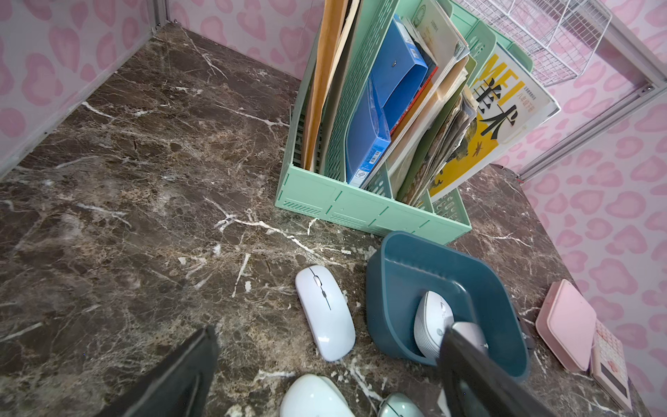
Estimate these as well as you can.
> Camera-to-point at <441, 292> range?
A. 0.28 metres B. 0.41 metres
B
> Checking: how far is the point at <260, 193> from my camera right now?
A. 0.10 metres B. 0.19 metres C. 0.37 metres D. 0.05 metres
C
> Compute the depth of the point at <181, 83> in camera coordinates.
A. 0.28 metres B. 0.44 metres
B
